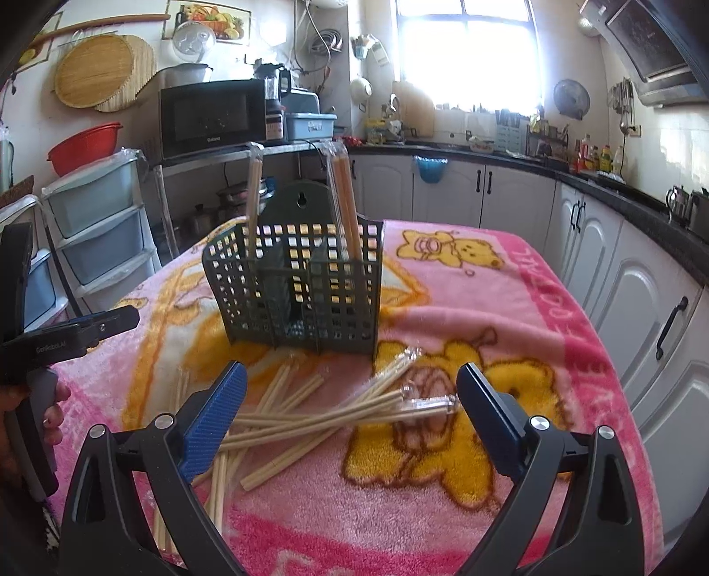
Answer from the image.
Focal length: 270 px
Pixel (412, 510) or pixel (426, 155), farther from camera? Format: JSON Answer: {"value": "pixel (426, 155)"}
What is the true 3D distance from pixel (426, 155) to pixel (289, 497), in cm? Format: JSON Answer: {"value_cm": 156.2}
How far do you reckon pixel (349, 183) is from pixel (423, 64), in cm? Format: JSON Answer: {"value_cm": 223.7}
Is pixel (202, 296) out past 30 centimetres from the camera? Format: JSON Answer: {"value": true}
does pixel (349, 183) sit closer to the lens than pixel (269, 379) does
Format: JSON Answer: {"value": true}
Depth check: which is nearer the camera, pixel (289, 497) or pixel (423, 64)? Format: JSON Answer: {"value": "pixel (289, 497)"}
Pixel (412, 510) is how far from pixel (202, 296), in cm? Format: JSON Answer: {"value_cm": 39.9}
